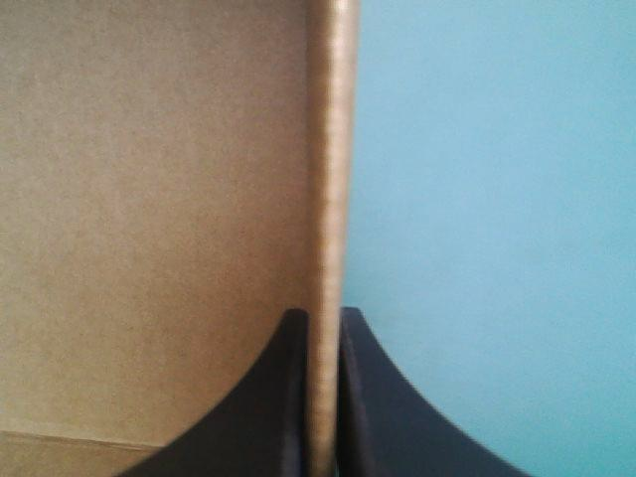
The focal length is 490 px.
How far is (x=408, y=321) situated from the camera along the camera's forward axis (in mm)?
312

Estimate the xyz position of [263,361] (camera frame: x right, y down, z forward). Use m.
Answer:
(-0.010, 0.027, 0.092)

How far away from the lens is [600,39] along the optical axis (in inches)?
13.16

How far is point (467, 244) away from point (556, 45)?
0.486ft

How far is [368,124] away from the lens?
12.66 inches

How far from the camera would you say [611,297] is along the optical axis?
0.320 metres

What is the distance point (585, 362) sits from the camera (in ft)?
1.034

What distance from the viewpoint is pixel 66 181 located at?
17.4cm

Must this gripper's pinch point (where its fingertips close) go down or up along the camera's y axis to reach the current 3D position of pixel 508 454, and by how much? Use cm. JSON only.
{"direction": "down", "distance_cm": 11.6}

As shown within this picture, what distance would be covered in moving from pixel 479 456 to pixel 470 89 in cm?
29.8

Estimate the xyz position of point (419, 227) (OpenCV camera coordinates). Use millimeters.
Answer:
(67, 8, 318)

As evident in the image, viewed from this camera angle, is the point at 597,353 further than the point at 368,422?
Yes

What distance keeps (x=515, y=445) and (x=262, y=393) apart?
0.286m

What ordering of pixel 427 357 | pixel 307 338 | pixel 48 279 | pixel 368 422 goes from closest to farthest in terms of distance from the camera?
1. pixel 368 422
2. pixel 307 338
3. pixel 48 279
4. pixel 427 357

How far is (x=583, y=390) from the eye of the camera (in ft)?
1.029

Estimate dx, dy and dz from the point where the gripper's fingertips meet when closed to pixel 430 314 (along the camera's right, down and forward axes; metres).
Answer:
(0.071, 0.031, 0.190)

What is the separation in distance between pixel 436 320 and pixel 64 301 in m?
0.216

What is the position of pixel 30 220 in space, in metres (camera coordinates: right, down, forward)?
(-0.103, 0.002, 0.178)

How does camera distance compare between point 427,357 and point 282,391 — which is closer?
point 282,391

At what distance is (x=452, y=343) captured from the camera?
312 millimetres

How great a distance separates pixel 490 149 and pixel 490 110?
26 mm

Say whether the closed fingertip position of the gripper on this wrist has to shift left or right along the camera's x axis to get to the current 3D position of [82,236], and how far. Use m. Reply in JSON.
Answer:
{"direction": "left", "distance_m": 0.086}

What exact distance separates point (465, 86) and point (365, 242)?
124 mm

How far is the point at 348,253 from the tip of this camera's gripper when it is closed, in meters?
0.192

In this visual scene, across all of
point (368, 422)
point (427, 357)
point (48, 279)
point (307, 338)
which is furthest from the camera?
point (427, 357)

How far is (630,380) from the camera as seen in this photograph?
31.6 centimetres
